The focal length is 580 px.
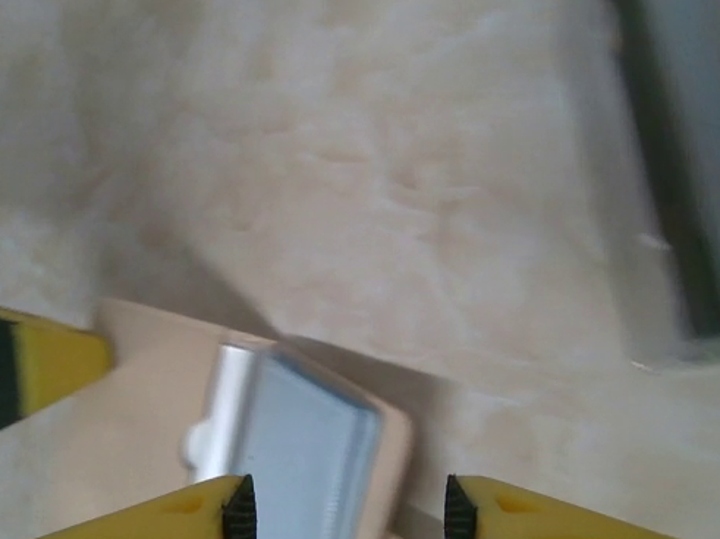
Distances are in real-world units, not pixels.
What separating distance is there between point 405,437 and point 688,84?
0.132 meters

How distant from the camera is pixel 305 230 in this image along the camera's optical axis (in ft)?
0.770

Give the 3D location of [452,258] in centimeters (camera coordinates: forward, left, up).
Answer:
(19.4, -3.1, 0.4)

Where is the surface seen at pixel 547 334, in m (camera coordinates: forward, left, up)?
(0.173, -0.056, -0.020)

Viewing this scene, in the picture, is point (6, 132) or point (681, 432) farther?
point (6, 132)

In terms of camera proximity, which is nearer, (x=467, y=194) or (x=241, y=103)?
(x=467, y=194)

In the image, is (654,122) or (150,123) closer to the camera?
(654,122)

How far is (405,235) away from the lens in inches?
8.13

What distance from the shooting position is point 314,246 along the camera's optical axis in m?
0.231

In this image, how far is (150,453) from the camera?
0.250m

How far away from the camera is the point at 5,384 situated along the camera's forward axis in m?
0.207

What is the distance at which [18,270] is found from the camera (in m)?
0.392

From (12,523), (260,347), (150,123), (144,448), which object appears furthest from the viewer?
(12,523)

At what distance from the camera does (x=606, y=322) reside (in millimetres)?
163

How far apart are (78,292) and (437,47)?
0.255m

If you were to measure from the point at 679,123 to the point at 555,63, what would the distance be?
1.64 inches

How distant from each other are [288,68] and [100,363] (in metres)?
0.150

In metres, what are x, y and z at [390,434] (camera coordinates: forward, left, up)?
(0.190, -0.010, -0.055)

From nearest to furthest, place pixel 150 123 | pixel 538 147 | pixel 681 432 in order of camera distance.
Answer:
pixel 681 432
pixel 538 147
pixel 150 123

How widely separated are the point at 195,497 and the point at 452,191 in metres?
0.141

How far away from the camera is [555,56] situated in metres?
0.179

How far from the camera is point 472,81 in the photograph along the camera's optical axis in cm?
19.5

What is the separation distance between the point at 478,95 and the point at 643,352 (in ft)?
0.315
